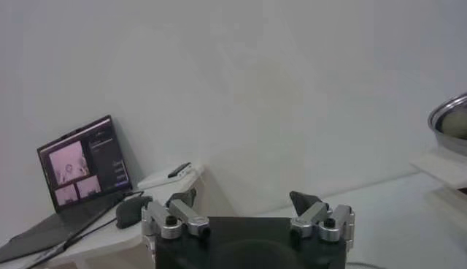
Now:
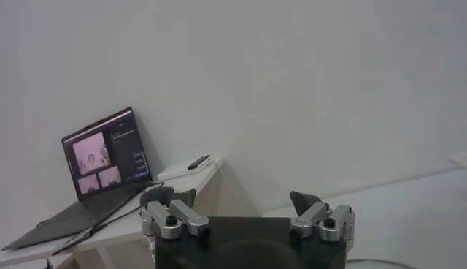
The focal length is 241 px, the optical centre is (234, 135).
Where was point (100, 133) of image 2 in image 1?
[78, 142]
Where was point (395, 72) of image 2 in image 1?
[367, 78]
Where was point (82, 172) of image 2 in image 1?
[60, 182]
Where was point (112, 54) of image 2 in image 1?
[89, 62]
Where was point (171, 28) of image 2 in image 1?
[149, 35]
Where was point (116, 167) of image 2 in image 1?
[95, 177]
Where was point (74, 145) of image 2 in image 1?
[51, 154]
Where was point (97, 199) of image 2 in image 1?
[75, 210]
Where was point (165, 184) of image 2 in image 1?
[144, 193]
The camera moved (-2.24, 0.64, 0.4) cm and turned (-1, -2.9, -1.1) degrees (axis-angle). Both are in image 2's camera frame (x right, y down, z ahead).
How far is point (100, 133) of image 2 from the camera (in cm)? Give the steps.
Match in image 1: (78, 142)
Lens distortion: small
Corrected for the turn = (78, 142) rotated by (1, 2.9, 1.1) degrees = (95, 135)
Shift in x = 95 - 100 = -5 px, too small to triangulate
Estimated depth ≈ 84.7 cm
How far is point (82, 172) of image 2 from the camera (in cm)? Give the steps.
Match in image 1: (60, 182)
Lens distortion: small
Corrected for the turn = (60, 182) rotated by (1, 2.9, 1.1) degrees = (78, 173)
Shift in x = 78 - 82 = -4 px, too small to triangulate
Estimated depth ≈ 89.9 cm
